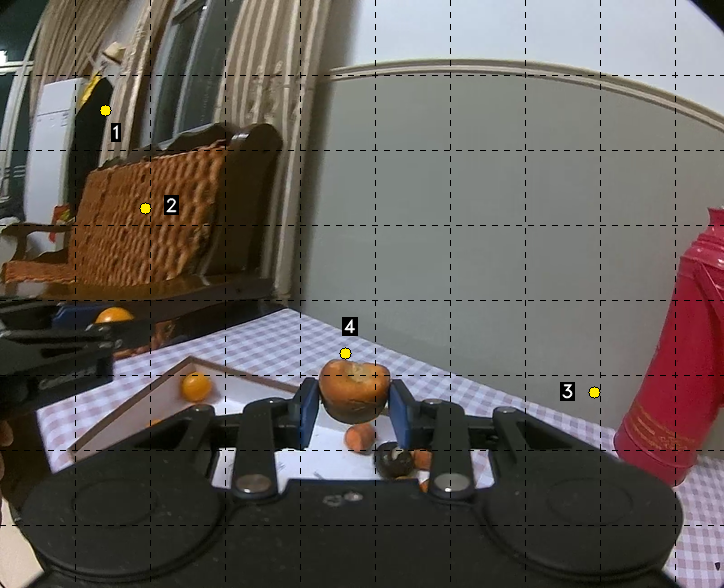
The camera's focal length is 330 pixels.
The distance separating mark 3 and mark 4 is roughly 17.3 inches.
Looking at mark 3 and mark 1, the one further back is mark 1.
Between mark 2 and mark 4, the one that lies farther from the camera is mark 2.
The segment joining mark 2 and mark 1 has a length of 59.6 inches.
